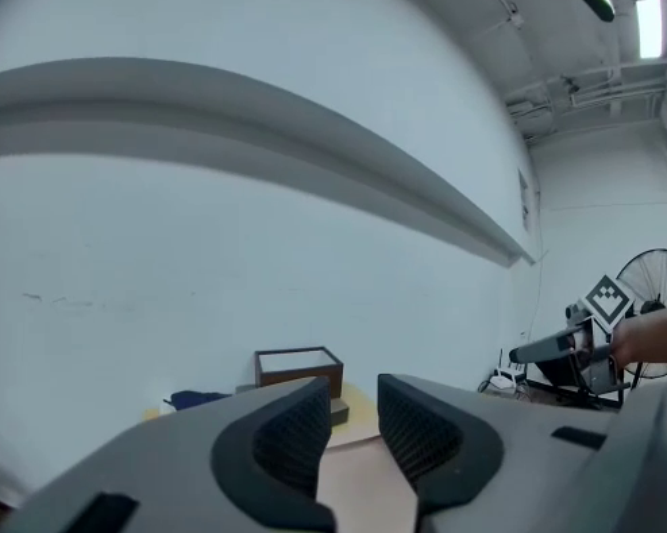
For the surface at <486, 298> versus the surface at <322, 170>, closer to the camera is the surface at <322, 170>.
Comparing the surface at <243, 262> with the surface at <389, 217>, the nearer to the camera is the surface at <243, 262>.
A straight line from the surface at <409, 439> to the surface at <486, 298> would be 147.2 cm long.
Along the camera's viewing axis, the surface at <511, 257> is 139.9 cm out.
The straight-line distance between the surface at <322, 170> and the surface at <511, 257> is 178.4 cm.
The estimated depth of the surface at <409, 439> from the camera is 7.1 cm.
